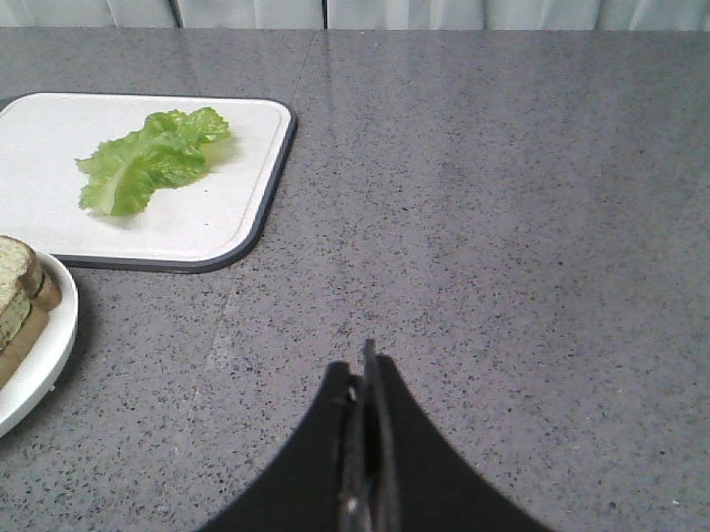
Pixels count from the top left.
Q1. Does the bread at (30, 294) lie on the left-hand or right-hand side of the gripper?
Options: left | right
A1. left

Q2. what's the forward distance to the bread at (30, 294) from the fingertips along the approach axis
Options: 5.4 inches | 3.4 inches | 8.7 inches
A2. 8.7 inches

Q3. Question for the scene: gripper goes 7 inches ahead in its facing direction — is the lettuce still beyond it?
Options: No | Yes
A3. Yes

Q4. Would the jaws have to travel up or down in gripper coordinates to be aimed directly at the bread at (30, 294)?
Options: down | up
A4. down

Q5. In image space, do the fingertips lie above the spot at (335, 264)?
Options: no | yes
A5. no

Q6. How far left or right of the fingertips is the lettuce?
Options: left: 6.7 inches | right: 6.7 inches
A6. left: 6.7 inches

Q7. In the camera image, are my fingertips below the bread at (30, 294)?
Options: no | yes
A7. yes

